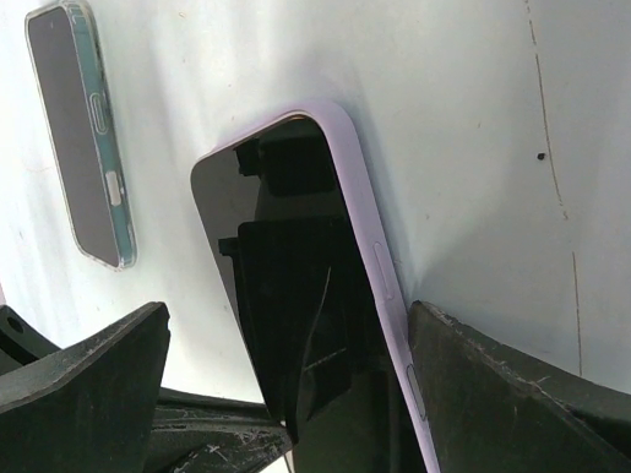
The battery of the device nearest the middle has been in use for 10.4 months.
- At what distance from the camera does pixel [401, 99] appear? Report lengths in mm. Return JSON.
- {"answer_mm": 137}
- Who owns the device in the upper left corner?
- Can't tell from the photo
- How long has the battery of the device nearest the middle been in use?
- 10.4 months
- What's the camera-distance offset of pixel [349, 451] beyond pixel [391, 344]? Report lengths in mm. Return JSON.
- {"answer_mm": 28}
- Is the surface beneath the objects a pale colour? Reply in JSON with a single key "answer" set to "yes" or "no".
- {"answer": "yes"}
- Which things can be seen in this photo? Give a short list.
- Two phones, black gripper fingers, a white surface
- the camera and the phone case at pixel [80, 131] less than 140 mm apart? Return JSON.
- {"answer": false}
